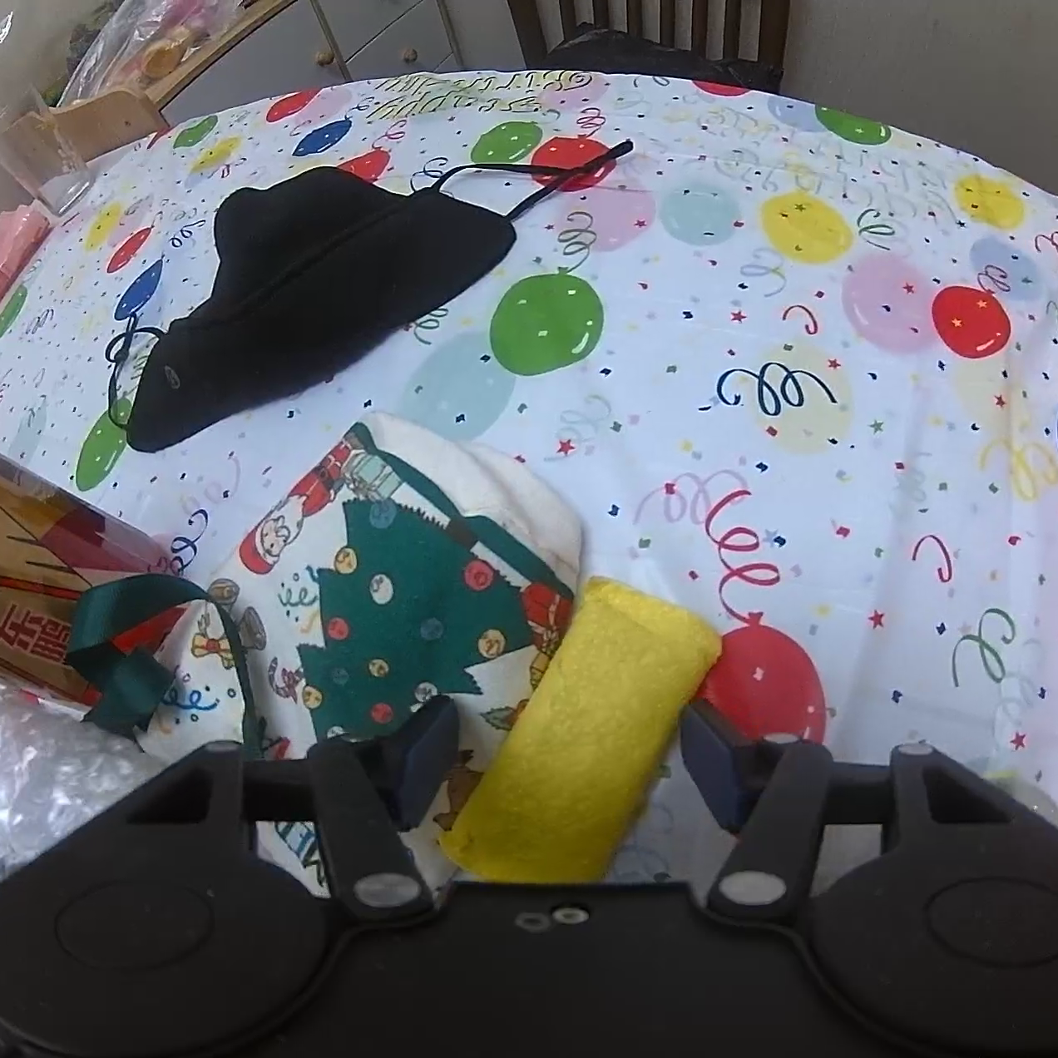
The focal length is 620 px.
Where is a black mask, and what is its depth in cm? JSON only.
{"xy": [328, 260], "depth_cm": 21.3}
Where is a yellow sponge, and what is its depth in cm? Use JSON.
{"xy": [551, 813], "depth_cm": 15.1}
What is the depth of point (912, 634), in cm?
17.1
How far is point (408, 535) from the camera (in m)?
0.154
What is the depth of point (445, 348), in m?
0.227
